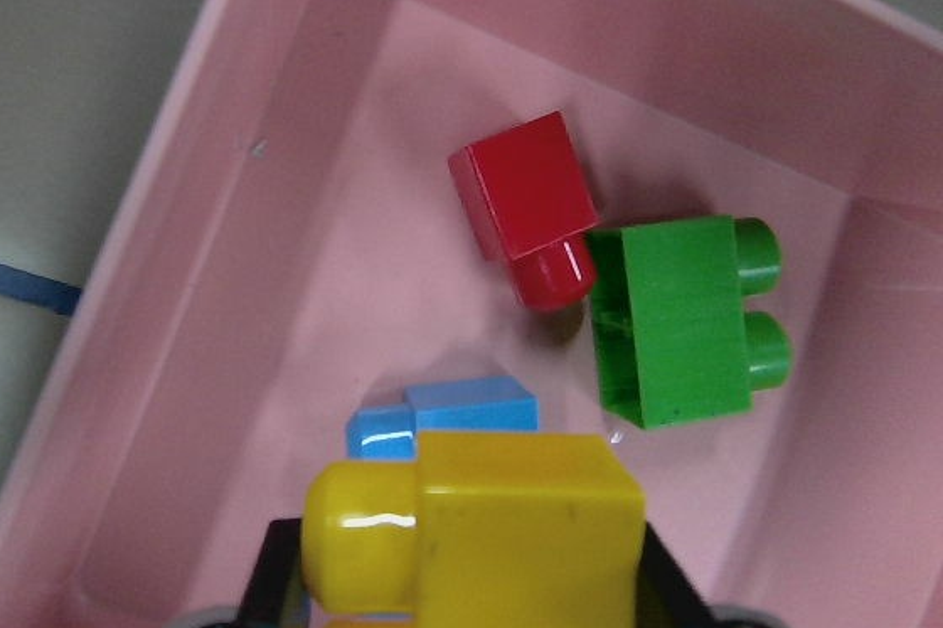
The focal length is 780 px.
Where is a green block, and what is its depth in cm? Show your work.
Location: (682, 320)
Edges: (678, 219), (699, 420)
Size in the image = √((699 − 678)² + (420 − 219)²) = 202 px
Actual size ≈ 6.3 cm
Distance = focal length × actual size / size in the image = 780 × 6.3 / 202 = 24.3 cm
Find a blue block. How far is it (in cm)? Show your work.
Location: (447, 416)
Edges: (345, 436), (530, 395)
Size in the image = √((530 − 345)² + (436 − 395)²) = 189 px
Actual size ≈ 6.0 cm
Distance = focal length × actual size / size in the image = 780 × 6.0 / 189 = 24.8 cm
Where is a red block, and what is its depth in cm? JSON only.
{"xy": [526, 201], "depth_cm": 23.4}
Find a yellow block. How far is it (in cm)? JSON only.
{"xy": [480, 546], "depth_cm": 12.6}
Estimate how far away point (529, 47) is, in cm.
26.0
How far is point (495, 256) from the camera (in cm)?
24.7
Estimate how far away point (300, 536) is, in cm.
14.3
